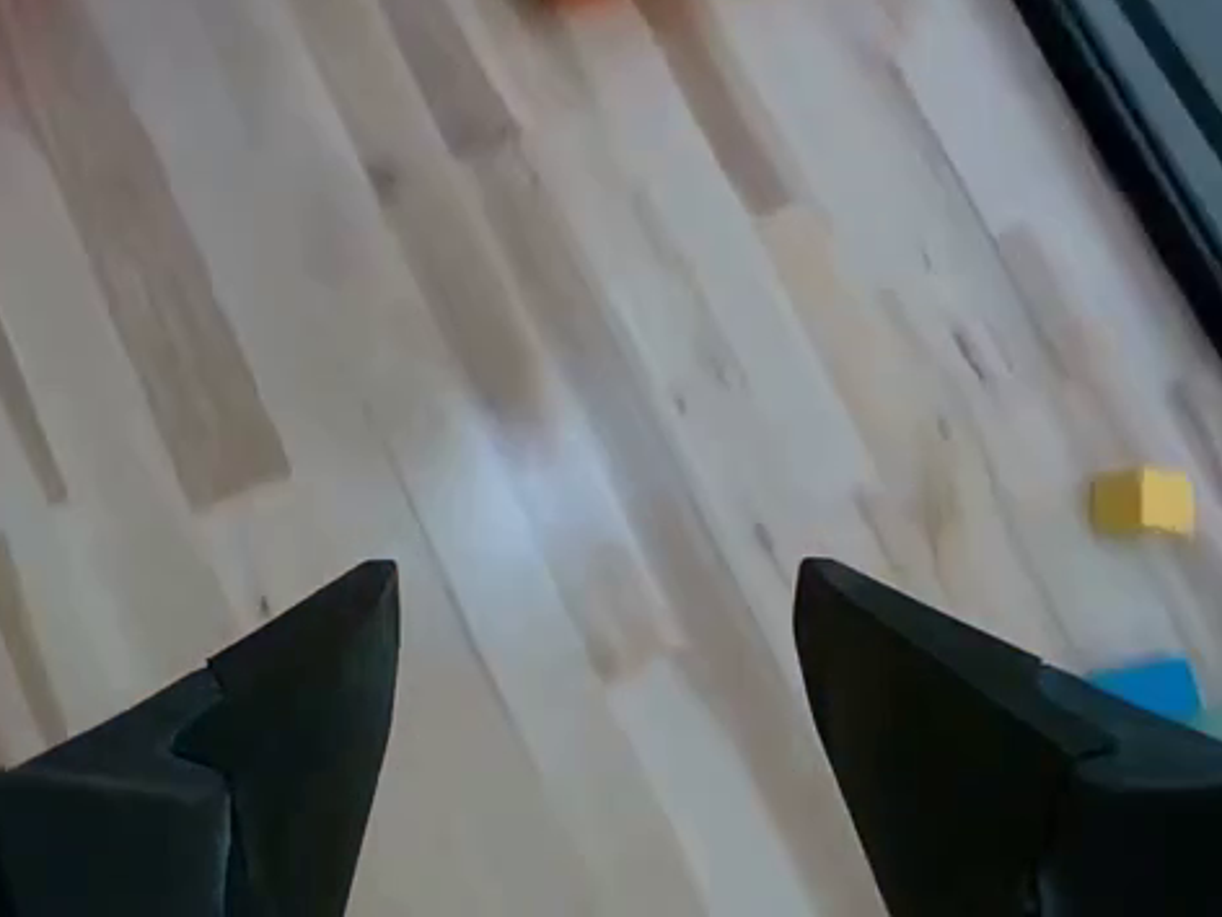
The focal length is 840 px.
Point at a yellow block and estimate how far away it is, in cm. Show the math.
Pixel: (1137, 498)
Endpoints: (1143, 467), (1143, 532)
Size in the image = 532 − 467 = 65 px
True size ≈ 3.2 cm
Depth = focal length × true size ÷ size in the image = 840 × 3.2 ÷ 65 = 41.4 cm
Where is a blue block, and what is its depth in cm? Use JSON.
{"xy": [1155, 682], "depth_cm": 40.6}
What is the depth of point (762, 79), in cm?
45.7
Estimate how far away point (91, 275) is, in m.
0.377
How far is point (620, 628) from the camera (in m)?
0.384
